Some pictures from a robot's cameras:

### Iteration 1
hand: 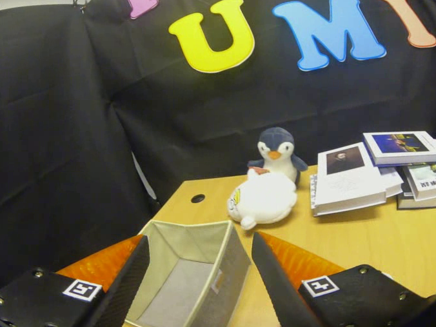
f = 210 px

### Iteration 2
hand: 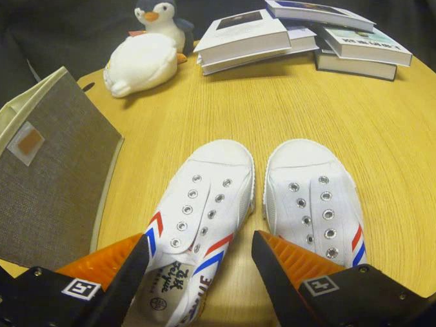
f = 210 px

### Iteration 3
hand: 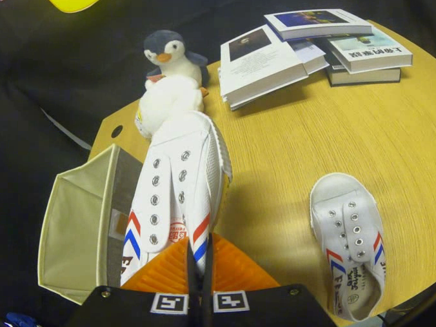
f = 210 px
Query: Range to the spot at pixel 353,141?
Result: The spot at pixel 353,141 sits about 29.1cm away.
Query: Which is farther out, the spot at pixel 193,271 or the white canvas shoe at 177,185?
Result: The white canvas shoe at 177,185, by depth.
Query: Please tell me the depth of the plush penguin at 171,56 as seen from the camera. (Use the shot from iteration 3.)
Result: Looks like 43.8cm.
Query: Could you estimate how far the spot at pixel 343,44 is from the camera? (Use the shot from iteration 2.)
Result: The spot at pixel 343,44 sits about 25.7cm away.
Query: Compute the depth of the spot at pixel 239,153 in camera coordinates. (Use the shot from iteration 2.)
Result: That's 20.4cm.
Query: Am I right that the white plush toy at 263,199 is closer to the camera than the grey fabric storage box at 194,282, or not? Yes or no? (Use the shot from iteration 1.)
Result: No.
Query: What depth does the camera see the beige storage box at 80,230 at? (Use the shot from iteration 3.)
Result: Roughly 33.7cm.
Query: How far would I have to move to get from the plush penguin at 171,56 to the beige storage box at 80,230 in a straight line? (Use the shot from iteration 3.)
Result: Best guess: 48.8cm.
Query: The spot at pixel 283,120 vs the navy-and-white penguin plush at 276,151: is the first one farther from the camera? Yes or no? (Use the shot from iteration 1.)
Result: Yes.
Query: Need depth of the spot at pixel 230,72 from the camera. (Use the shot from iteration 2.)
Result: It's 37.6cm away.
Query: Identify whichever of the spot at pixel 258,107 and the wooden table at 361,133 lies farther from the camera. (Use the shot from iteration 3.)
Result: The spot at pixel 258,107, by depth.
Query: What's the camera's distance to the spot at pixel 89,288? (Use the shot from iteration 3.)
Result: It's about 28.0cm away.
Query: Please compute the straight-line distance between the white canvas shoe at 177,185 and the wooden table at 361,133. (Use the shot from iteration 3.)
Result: About 30.8cm.
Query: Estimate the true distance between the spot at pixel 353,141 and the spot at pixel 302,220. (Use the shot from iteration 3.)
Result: About 16.4cm apart.
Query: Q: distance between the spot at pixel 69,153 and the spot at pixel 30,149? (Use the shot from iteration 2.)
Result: Somewhere around 6.1cm.
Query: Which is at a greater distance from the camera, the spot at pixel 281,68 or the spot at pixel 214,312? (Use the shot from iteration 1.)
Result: the spot at pixel 281,68
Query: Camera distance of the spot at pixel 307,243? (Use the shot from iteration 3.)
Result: Its depth is about 25.8cm.
